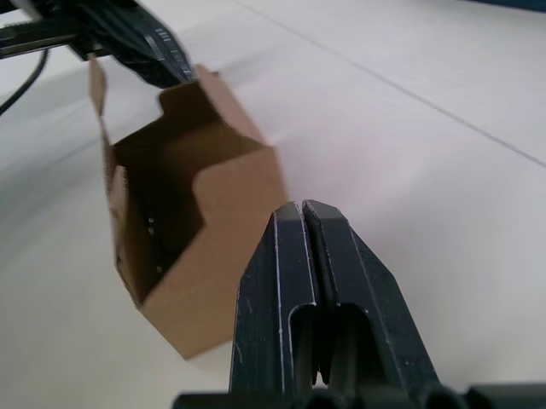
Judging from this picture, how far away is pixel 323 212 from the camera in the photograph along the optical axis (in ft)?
0.264

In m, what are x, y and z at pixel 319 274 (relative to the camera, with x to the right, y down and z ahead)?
(0.009, 0.014, 0.065)

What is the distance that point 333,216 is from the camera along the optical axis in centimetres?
7.9

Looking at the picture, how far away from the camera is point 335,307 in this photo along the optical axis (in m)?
0.059

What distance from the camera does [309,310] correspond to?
2.32 inches

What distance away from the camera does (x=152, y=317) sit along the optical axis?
0.410 feet

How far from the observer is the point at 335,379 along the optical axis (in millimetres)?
65

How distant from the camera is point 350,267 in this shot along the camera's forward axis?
65 mm

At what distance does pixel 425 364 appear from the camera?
0.057m

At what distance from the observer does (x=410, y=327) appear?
0.059m
